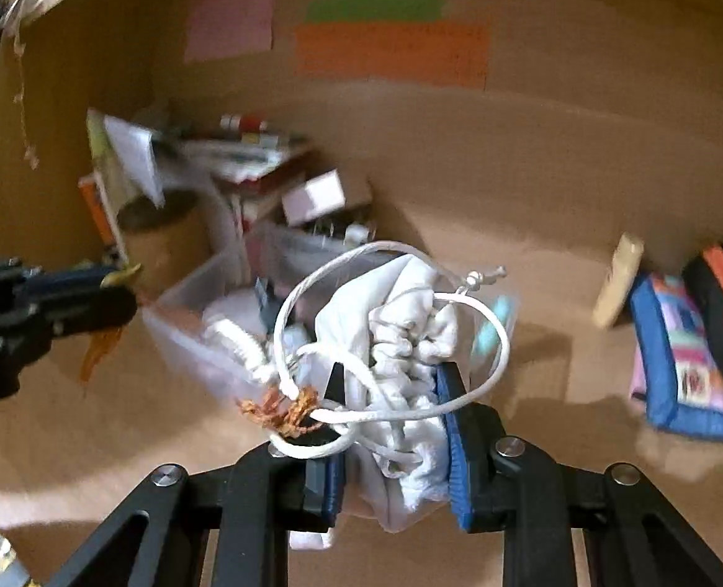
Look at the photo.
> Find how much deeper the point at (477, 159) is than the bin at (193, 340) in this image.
Roughly 0.109 metres
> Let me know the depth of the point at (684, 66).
Roughly 0.210 metres
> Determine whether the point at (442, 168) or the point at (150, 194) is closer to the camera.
The point at (150, 194)
